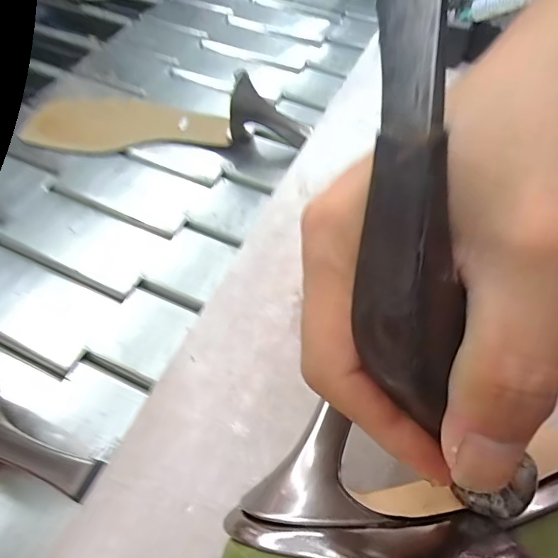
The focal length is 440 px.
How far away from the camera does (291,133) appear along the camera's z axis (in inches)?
15.23

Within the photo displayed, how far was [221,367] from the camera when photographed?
231 mm

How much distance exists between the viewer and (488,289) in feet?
0.346

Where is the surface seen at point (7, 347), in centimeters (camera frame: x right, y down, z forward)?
(-18.2, 4.6, 29.4)

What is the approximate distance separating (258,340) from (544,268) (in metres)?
0.163

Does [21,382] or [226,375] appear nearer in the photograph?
[226,375]

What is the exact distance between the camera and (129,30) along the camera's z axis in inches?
20.78

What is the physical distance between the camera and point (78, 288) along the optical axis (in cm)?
32.2

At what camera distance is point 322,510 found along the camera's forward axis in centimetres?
15.3

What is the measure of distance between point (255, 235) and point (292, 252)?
29 millimetres

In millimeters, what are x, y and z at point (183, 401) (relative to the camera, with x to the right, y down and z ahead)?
(-48, 61, 220)

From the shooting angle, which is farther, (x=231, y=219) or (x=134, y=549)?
(x=231, y=219)

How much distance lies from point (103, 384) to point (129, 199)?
0.164 meters

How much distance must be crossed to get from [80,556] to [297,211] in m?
0.219

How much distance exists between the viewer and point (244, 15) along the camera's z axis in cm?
55.2

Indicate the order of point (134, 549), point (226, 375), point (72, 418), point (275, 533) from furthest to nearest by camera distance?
point (72, 418) > point (226, 375) > point (134, 549) > point (275, 533)

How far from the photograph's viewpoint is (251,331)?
0.243 meters

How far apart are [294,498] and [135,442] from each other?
89 mm

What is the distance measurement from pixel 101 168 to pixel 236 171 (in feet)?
0.392

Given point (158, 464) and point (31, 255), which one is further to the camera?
point (31, 255)

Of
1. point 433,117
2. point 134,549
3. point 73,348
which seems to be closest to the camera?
point 433,117

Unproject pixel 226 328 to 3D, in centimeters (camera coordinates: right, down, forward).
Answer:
(-2.9, 2.7, 24.4)

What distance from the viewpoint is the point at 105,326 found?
305 millimetres
